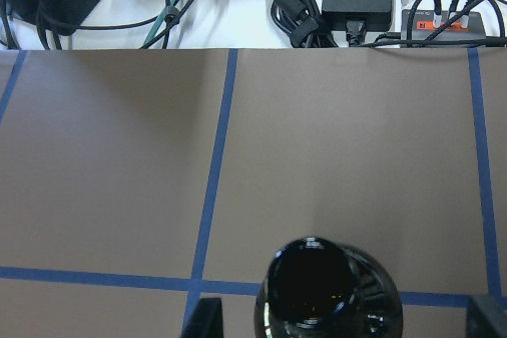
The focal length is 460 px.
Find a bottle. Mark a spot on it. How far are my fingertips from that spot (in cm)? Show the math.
Where the fingertips would meet: pixel (342, 312), depth ~ 16.0 cm
Bottle: pixel (329, 319), depth ~ 13.0 cm
Ahead = object depth - fingertip depth = 13.0 - 16.0 = -3.0 cm
Right of the fingertips ~ -0.6 cm
Down from the fingertips ~ -0.9 cm
Total distance = sqrt(ahead**2 + right**2 + down**2) = sqrt((-3.0)**2 + (-0.6)**2 + (-0.9)**2) = 3.2 cm
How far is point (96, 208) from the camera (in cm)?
42.3
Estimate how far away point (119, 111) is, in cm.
46.5
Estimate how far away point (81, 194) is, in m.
0.43
